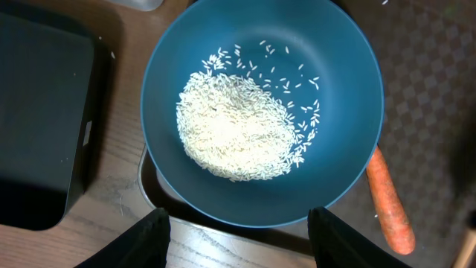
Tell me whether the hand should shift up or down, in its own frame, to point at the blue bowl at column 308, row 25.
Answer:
up
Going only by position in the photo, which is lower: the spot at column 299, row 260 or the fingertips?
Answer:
the spot at column 299, row 260
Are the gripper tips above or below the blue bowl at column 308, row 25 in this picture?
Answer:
below
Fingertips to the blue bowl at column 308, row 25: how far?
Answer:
18.7 cm
